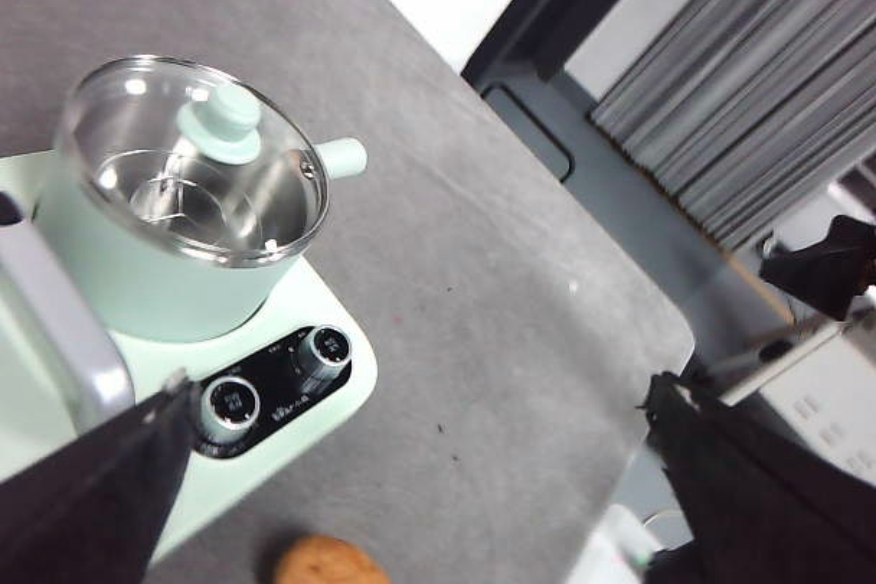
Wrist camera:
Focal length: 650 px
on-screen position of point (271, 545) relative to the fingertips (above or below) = below
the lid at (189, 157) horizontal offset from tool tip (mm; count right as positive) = -136
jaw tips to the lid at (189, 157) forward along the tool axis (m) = 0.261
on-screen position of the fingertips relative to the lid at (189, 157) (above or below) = below
